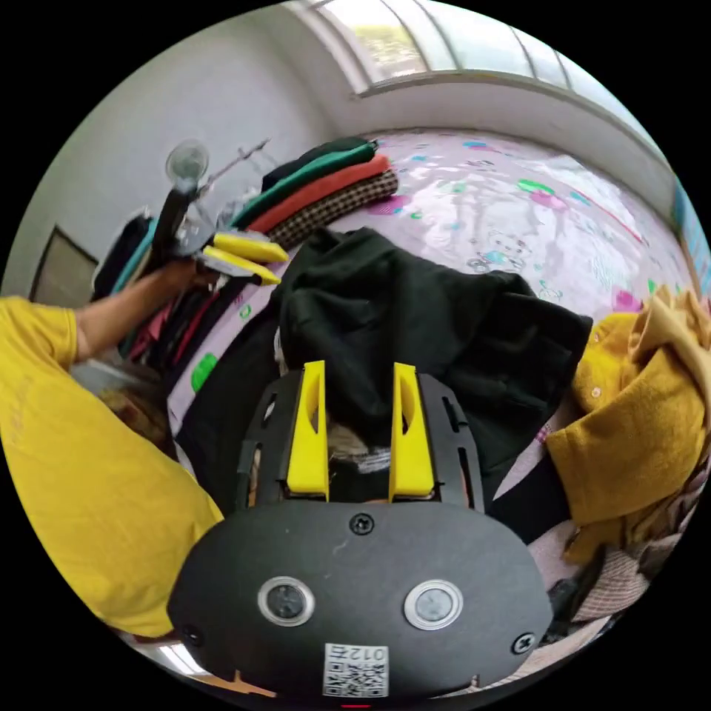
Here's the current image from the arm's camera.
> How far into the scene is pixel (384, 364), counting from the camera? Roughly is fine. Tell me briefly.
Pixel (384, 364) sits 29 cm from the camera.
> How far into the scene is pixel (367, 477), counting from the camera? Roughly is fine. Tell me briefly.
Pixel (367, 477) sits 27 cm from the camera.
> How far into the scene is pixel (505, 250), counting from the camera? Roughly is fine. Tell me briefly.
Pixel (505, 250) sits 34 cm from the camera.
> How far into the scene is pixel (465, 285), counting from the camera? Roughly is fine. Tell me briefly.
Pixel (465, 285) sits 26 cm from the camera.
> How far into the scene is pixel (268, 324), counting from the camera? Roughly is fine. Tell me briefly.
Pixel (268, 324) sits 47 cm from the camera.
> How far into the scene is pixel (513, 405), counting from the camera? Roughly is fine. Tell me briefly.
Pixel (513, 405) sits 21 cm from the camera.
